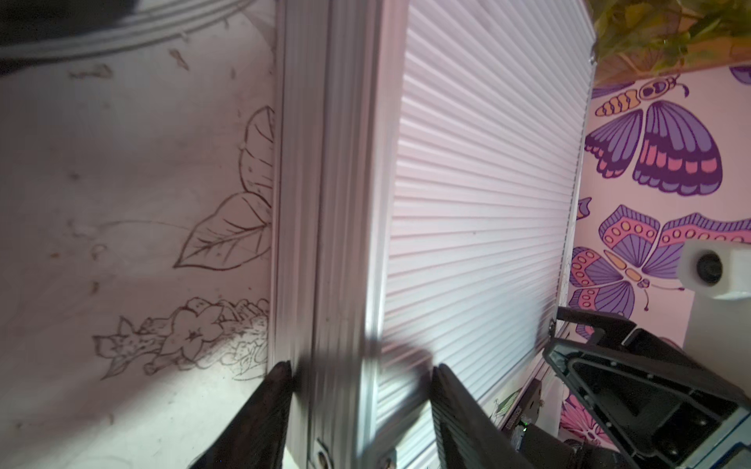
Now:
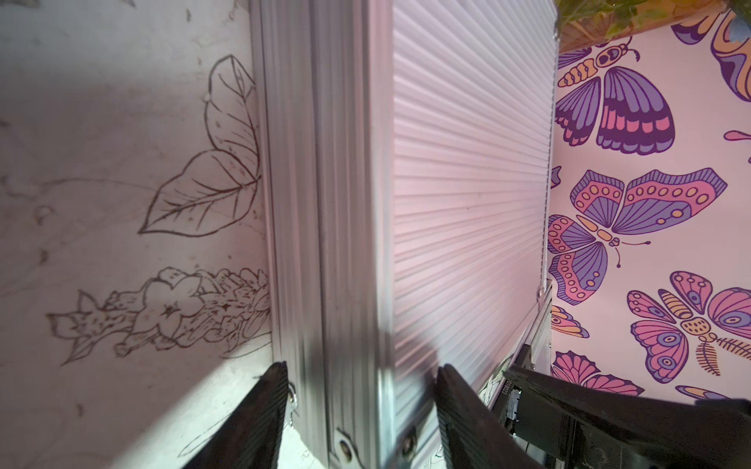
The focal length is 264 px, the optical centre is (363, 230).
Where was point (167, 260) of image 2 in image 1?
[195, 290]
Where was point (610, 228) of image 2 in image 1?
[641, 268]
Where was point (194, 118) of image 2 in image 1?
[230, 164]
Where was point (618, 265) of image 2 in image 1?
[646, 308]
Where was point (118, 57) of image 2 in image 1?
[171, 115]
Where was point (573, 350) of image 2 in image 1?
hidden
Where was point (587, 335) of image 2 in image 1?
hidden
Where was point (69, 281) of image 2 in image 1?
[113, 308]
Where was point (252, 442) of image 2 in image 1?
on the gripper
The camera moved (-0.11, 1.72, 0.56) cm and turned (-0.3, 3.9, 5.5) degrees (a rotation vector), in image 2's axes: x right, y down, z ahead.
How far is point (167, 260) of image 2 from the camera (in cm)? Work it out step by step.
In image 1: (195, 290)
Lens distortion: small
Corrected for the turn = (195, 290) rotated by (0.3, -3.9, -5.5) degrees = (176, 309)
Parallax in y = 309 - 260 = 49 px
Pixels from centre = 309 - 230 = 79 px
Depth = (focal length * move down - pixels from centre * move ahead) / parallax = (264 * 1.72 - 79 * 0.56) / 49 = (454.08 - 44.24) / 49 = 409.84 / 49 = 8.4 cm
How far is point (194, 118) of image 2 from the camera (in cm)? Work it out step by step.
In image 1: (230, 164)
Lens distortion: small
Corrected for the turn = (230, 164) rotated by (0.3, -3.9, -5.5) degrees = (200, 174)
Parallax in y = 174 - 118 = 56 px
Pixels from centre = 174 - 230 = -56 px
Depth = (focal length * move down - pixels from centre * move ahead) / parallax = (264 * 1.72 - (-56) * 0.56) / 56 = (454.08 - (-31.36)) / 56 = 485.44 / 56 = 8.7 cm
